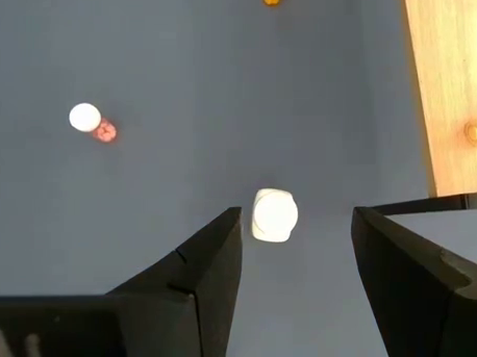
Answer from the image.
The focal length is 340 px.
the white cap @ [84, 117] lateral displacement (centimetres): left by 18.9
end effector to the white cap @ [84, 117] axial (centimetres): 21.9
